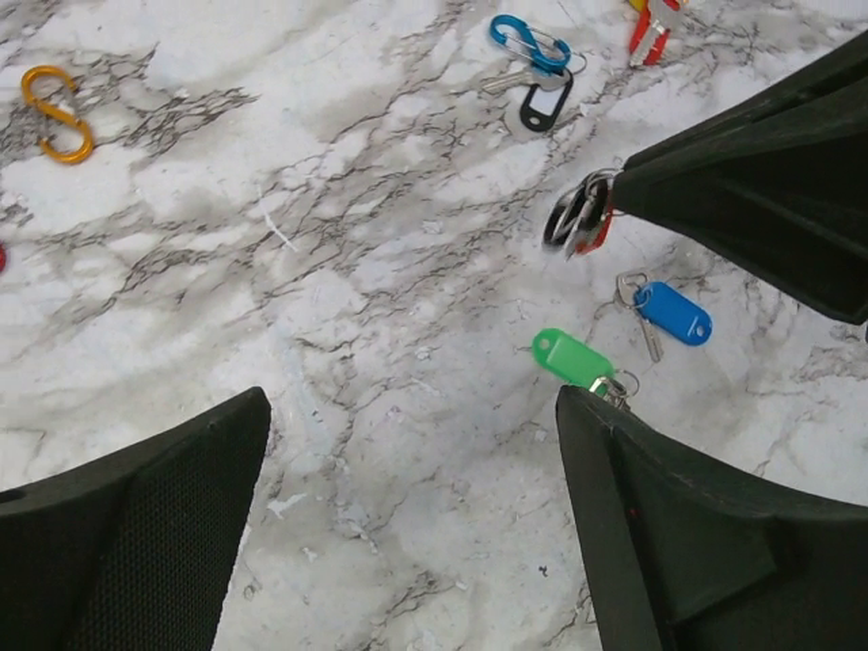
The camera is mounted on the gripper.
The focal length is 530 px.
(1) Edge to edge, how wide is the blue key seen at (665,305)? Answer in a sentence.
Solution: The blue key seen at (665,305) is approximately 0.9 inches in width.
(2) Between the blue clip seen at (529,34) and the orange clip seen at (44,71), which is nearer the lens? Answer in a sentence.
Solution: Between the blue clip seen at (529,34) and the orange clip seen at (44,71), the nearer to the camera turns out to be the orange clip.
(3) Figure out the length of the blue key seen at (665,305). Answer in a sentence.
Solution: Physically, the blue key seen at (665,305) is about 1.9 inches in length.
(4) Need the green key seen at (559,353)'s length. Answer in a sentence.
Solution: The object referred to as the green key seen at (559,353) is roughly 1.6 inches long.
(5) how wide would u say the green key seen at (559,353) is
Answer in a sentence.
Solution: The real width of the green key seen at (559,353) is roughly 0.9 inches.
